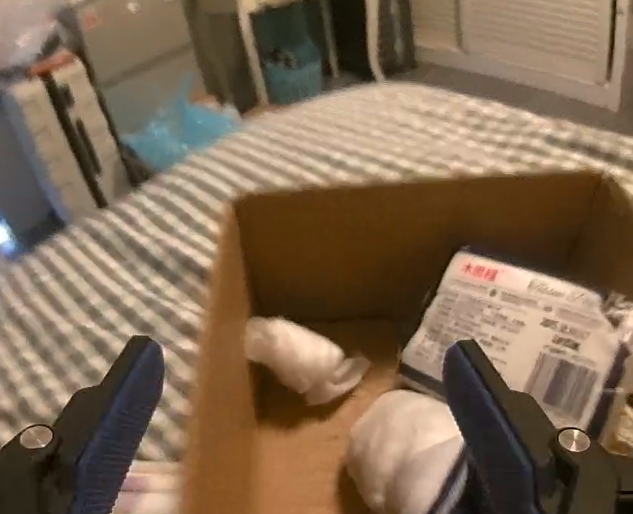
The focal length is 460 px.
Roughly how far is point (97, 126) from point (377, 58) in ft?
4.602

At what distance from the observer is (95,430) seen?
0.240ft

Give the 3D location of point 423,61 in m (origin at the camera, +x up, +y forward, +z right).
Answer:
(1.067, 2.360, 0.602)

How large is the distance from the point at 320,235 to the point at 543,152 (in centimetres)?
24.9

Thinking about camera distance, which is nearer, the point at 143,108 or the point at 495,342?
the point at 495,342

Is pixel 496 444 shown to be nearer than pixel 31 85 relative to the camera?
Yes

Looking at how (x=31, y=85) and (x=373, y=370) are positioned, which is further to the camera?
(x=31, y=85)

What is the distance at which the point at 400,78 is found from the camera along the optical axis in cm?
222.9

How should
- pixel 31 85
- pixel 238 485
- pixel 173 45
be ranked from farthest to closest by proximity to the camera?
pixel 173 45, pixel 31 85, pixel 238 485

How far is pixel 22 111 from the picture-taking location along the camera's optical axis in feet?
3.899

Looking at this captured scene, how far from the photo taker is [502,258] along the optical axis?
22.2 cm

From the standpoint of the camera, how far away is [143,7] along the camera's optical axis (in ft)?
4.446

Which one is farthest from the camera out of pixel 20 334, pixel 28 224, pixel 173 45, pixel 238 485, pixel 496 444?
pixel 28 224

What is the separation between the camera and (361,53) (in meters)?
2.171

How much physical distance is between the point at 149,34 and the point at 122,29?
107 millimetres

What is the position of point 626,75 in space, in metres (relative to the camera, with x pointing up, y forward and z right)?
(0.811, 1.688, 1.461)

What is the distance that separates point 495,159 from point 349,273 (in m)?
0.207

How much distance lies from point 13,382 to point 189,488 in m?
0.217

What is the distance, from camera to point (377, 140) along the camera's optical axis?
0.449m

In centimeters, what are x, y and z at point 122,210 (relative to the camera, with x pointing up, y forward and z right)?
(4.3, 42.5, -18.9)

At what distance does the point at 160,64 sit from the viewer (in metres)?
1.493

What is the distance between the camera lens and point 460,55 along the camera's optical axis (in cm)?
218.8

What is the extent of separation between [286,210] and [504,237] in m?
0.128
